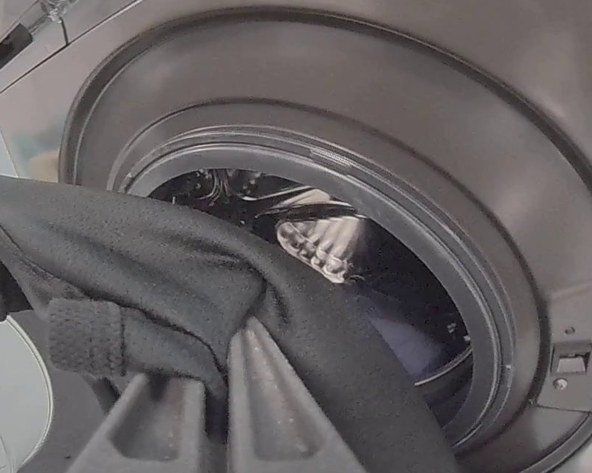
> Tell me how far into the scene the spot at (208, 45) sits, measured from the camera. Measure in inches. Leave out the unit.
7.0
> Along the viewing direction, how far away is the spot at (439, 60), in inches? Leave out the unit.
5.6
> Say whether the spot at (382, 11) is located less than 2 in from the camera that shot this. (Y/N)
N
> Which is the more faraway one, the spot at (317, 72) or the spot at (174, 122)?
spot at (174, 122)
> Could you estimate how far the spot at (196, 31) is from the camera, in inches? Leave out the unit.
6.9
